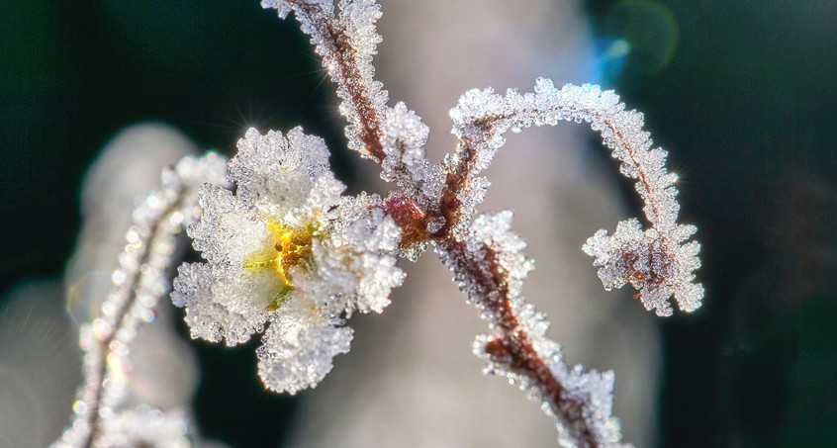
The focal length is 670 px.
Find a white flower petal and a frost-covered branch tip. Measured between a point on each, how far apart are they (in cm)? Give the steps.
White flower petal: at (223, 302), depth ≈ 3.8 cm
Frost-covered branch tip: at (638, 162), depth ≈ 3.8 cm
Offset in the image plane ≈ 2.5 cm
Depth offset = 3.8 - 3.8 = 0.0 cm
Total distance = sqrt(offset in the image plane^2 + depth offset^2) = sqrt(2.5^2 + 0.0^2) = 2.5 cm
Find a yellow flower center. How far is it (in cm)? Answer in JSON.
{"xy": [283, 257], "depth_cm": 3.9}
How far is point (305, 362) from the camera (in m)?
0.03
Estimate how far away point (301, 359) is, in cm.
3.5
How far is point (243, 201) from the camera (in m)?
0.04
